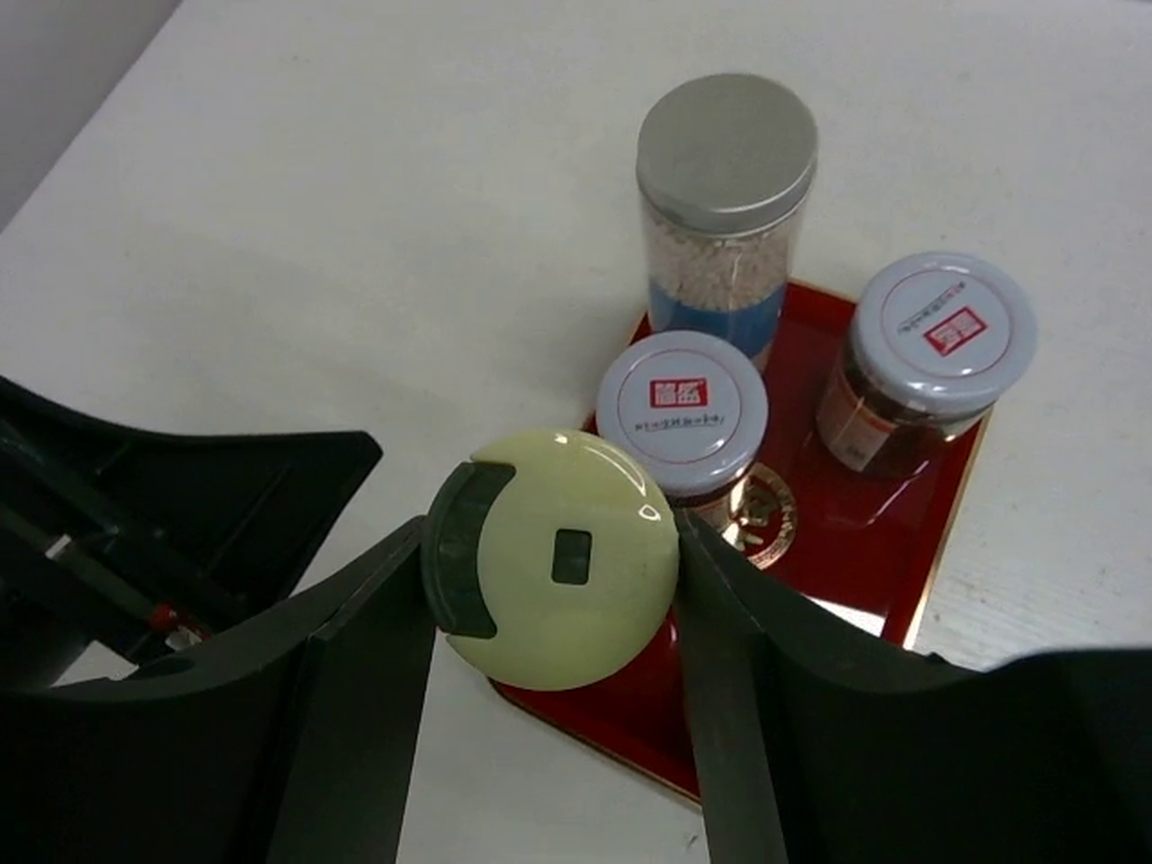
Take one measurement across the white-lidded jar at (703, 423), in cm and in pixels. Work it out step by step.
True size ~ 6.1 cm
Opposite edges: (625, 352), (748, 465)
Size in the image = sqrt((748 - 625)**2 + (465 - 352)**2) = 167 px
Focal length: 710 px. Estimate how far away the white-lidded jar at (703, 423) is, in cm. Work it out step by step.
Distance from the camera = focal length * true size / size in the image = 710 * 6.1 / 167 = 25.9 cm
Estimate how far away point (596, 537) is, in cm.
12.7
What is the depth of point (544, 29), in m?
0.467
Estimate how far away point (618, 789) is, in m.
0.302
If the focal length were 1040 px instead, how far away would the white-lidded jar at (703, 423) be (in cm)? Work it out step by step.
Distance from the camera = focal length * true size / size in the image = 1040 * 6.1 / 167 = 38.0 cm
